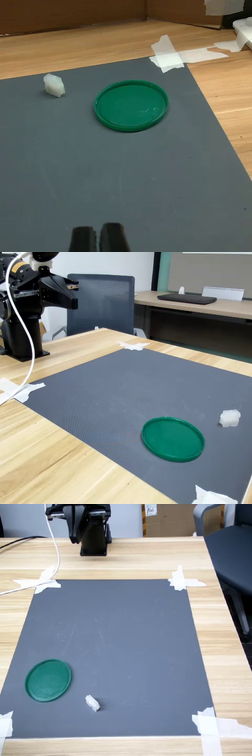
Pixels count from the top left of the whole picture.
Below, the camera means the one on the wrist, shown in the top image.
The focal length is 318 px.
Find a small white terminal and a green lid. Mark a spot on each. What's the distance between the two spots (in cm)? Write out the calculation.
Small white terminal: at (54, 85), depth: about 40.7 cm
Green lid: at (131, 104), depth: about 38.1 cm
Difference in the image plane: about 9.8 cm
Depth difference = 40.7 - 38.1 = 2.6 cm
Distance = sqrt(difference in the image plane^2 + depth difference^2) = sqrt(9.8^2 + 2.6^2) = 10.1 cm
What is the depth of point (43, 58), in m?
0.497
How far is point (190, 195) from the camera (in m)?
0.287
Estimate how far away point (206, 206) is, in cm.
27.6
